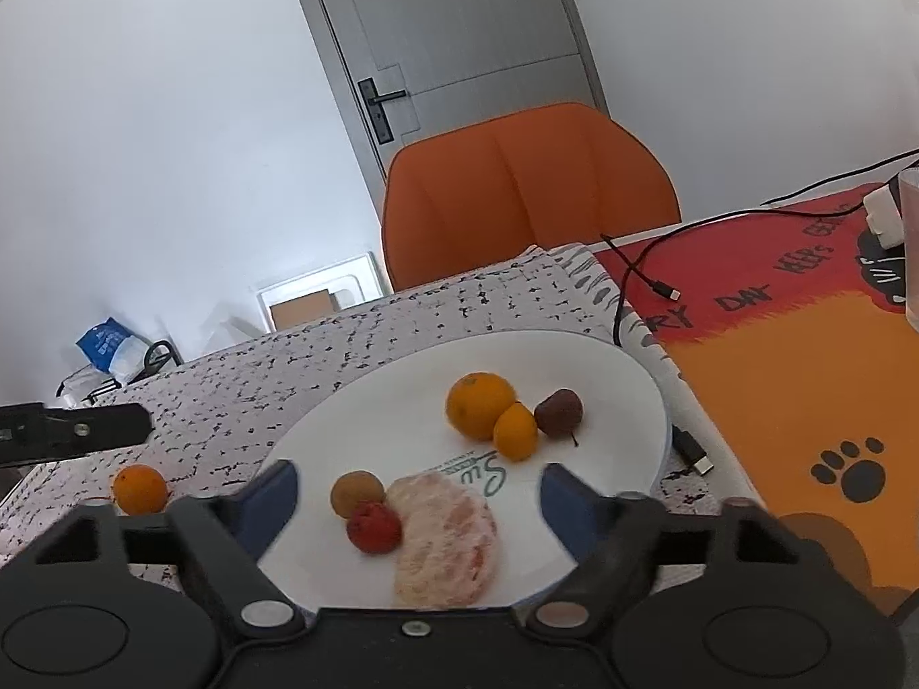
What's the grasp width for the dark fruit at (559, 412)?
Around 0.025 meters
Planning a pinch grasp: is the small orange narrower than the 0.014 meters finger gap?
No
Identify whichever of the grey door and the brownish fruit at (357, 492) lies farther from the camera.
The grey door
Of the orange mat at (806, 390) and the orange chair, which lies nearer to the camera?
The orange mat
Estimate the true distance between the orange mat and the brownish fruit at (357, 492).
Around 0.253 meters
which of the small orange and the peeled grapefruit does the camera see from farther away
The small orange
